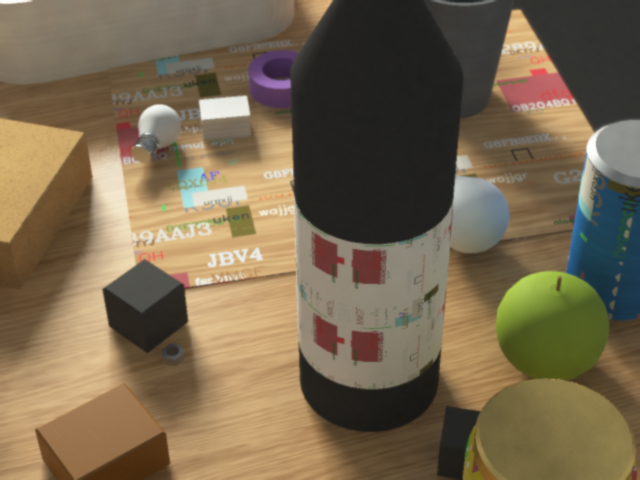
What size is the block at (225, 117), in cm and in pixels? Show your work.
Actual span: about 3.7 cm
Endpoints: (201, 120), (249, 116)
Apparent span = sqrt((249 - 201)^2 + (120 - 116)^2) = 48 px
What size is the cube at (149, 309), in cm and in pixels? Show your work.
Actual span: about 5.0 cm
Endpoints: (122, 274), (169, 335)
Apparent span = sqrt((169 - 122)^2 + (335 - 274)^2) = 77 px
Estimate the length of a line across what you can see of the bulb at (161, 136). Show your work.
Actual span: about 2.8 cm
Endpoints: (139, 130), (175, 140)
Apparent span = sqrt((175 - 139)^2 + (140 - 130)^2) = 37 px
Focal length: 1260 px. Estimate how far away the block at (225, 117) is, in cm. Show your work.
Distance from the camera = focal length * actual span / apparent span = 1260 * 3.7 / 48 = 97.1 cm
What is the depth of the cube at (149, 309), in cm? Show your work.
Distance from the camera = focal length * actual span / apparent span = 1260 * 5.0 / 77 = 81.8 cm
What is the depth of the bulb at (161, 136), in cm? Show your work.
Distance from the camera = focal length * actual span / apparent span = 1260 * 2.8 / 37 = 95.4 cm
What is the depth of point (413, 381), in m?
0.743
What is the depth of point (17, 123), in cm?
92.4
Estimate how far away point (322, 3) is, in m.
1.123
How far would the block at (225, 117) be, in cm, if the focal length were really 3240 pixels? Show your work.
Distance from the camera = focal length * actual span / apparent span = 3240 * 3.7 / 48 = 249.8 cm
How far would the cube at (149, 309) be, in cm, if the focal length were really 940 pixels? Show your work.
Distance from the camera = focal length * actual span / apparent span = 940 * 5.0 / 77 = 61.0 cm
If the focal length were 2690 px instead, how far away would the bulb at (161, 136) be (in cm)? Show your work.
Distance from the camera = focal length * actual span / apparent span = 2690 * 2.8 / 37 = 203.6 cm
